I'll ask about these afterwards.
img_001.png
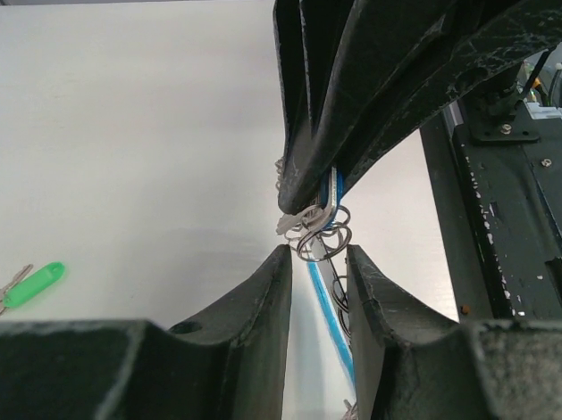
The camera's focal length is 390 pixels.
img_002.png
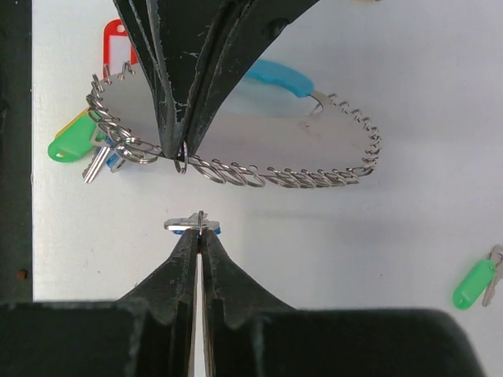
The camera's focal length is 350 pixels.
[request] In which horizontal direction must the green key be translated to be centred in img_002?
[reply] left
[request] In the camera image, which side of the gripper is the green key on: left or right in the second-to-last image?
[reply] left
